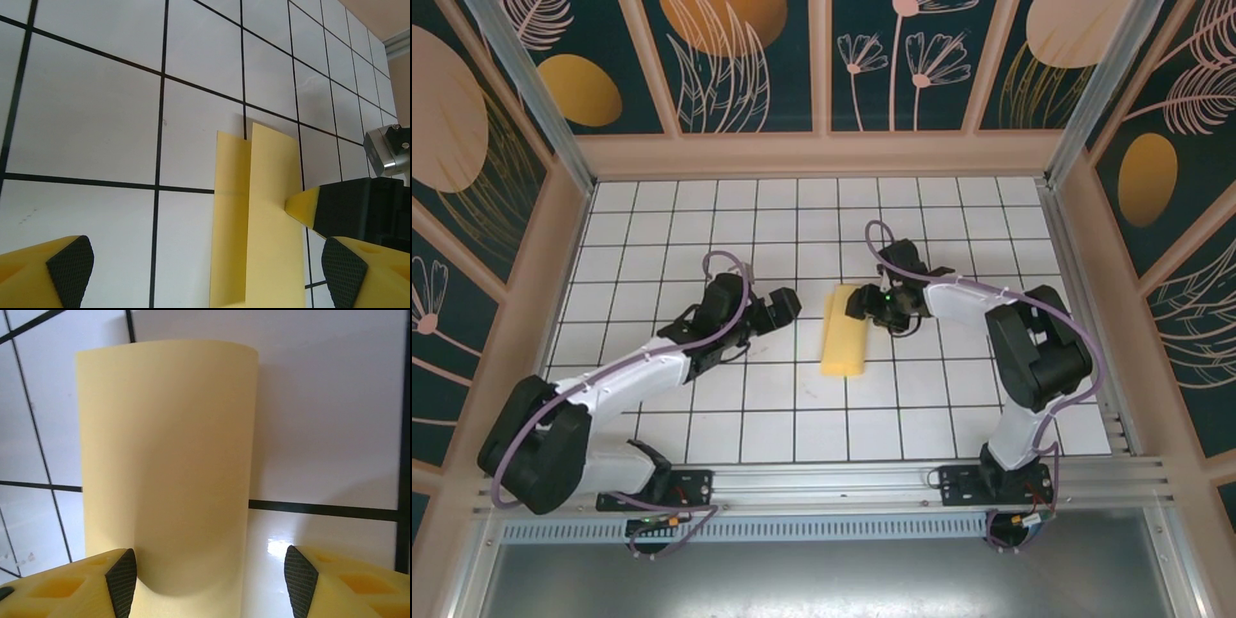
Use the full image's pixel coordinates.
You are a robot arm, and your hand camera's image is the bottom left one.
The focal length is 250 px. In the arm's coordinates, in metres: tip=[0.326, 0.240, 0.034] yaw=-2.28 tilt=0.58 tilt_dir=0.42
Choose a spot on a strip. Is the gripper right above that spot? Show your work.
Strip: pixel (166, 457)
Going straight down, the gripper lands at: (211, 558)
Gap right in the image ≈ -0.013 m
Gap up in the image ≈ 0.038 m
Image right, in the arm's axes = (cos(yaw), sin(yaw)) = (cos(-2.28), sin(-2.28)) = (-0.651, -0.759)
Image up, in the arm's axes = (-sin(yaw), cos(yaw)) = (0.759, -0.651)
Move = gap right * image right + gap up * image up = -0.013 * (-0.651, -0.759) + 0.038 * (0.759, -0.651) = (0.037, -0.015) m
Goal = tip + move = (0.326, 0.240) + (0.037, -0.015) = (0.363, 0.225) m
Distance to move = sqrt(0.037^2 + (-0.015)^2) = 0.040 m
Lined up (within 0.02 m)? 0.040 >= 0.02, so no
